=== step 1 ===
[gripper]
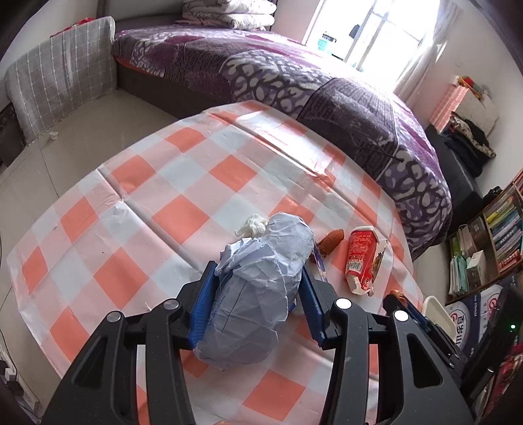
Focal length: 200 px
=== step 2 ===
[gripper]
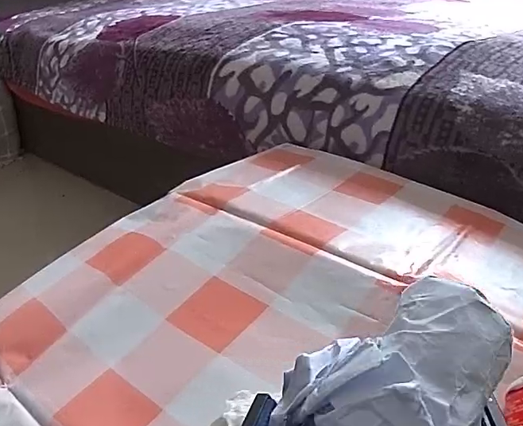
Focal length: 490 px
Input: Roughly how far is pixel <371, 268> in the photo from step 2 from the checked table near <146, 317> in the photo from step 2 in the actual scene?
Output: Approx. 178 mm.
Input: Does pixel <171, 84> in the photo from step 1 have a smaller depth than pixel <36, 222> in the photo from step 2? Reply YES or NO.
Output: YES.
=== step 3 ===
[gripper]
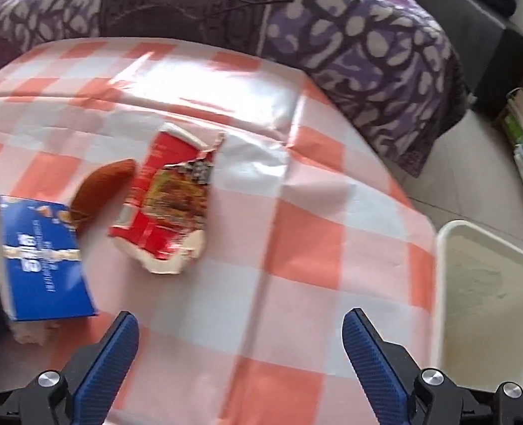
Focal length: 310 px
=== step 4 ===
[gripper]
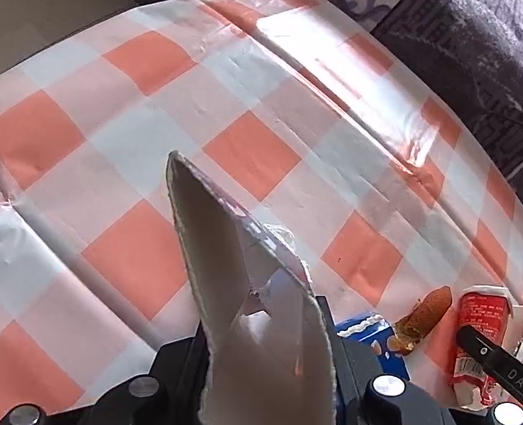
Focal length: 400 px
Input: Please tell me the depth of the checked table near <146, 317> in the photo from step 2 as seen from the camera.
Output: Approx. 360 mm.
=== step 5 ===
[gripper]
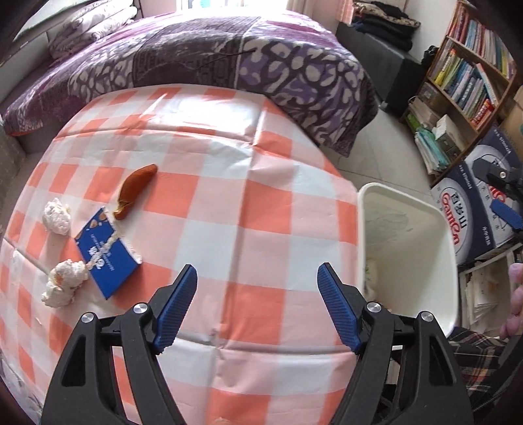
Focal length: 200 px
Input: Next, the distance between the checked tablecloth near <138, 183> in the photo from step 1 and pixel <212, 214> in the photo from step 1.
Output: Approx. 122 mm.
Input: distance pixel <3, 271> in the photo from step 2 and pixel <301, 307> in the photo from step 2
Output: Approx. 749 mm.
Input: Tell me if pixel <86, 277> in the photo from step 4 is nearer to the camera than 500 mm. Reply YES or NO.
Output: YES.
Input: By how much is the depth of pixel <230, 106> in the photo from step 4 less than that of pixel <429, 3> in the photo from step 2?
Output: 824 mm.
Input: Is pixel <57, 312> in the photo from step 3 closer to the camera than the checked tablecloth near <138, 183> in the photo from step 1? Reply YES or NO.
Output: YES.
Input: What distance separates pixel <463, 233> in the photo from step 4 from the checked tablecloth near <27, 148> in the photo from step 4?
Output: Approx. 364 mm.
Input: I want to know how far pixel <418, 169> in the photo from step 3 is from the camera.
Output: Approx. 467 mm.
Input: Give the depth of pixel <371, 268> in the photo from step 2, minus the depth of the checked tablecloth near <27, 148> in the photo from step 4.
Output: 150 mm.
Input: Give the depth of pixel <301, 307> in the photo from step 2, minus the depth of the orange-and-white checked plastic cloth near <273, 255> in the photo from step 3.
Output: 147 mm.
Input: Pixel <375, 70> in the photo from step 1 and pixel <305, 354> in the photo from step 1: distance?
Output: Approx. 2693 mm.
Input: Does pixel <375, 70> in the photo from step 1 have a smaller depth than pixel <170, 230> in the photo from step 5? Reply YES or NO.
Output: NO.
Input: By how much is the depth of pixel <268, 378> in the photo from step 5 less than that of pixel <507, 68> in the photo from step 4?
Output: 272 mm.
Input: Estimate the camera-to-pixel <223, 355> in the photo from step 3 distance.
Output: Approx. 168 mm.
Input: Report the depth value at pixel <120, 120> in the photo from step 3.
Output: Approx. 254 mm.
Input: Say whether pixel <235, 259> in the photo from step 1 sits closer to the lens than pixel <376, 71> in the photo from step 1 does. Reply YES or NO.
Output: YES.
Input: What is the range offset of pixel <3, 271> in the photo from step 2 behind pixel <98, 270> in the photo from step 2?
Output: Approx. 461 mm.
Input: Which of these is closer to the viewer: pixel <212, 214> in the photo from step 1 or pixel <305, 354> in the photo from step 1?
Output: Pixel <305, 354> in the photo from step 1.
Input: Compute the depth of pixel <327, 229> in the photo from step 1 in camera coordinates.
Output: Approx. 302 mm.
